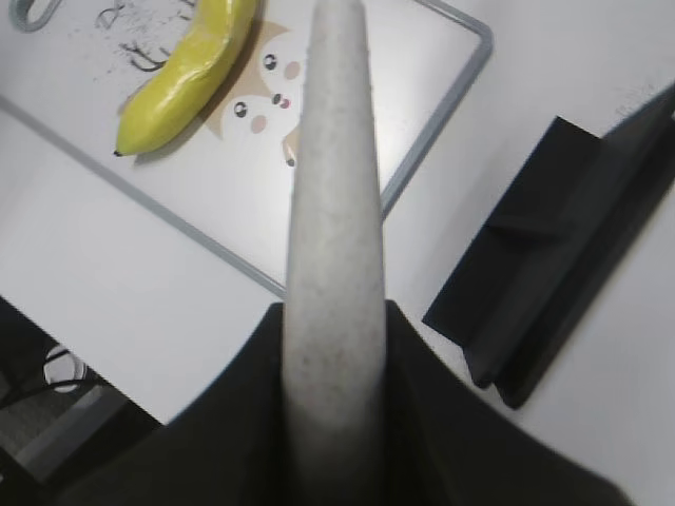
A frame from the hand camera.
For the log: distance between the point at (444,270) and the point at (16,97)? Give it in centimetres. Just the number.
34.2
Compute the norm of the vector from the point at (610,167) to the point at (344,396). Give it in centimetres. Just the number.
19.8
Let me know the depth of the point at (344,396). Give it in centimetres. Just the number.
8.6
Hey, which is nearer the camera, the point at (610,167) or the point at (16,97)?
point at (610,167)
The point at (151,143) to the point at (261,473), how far? Give it in centimetres. Just the number.
31.6
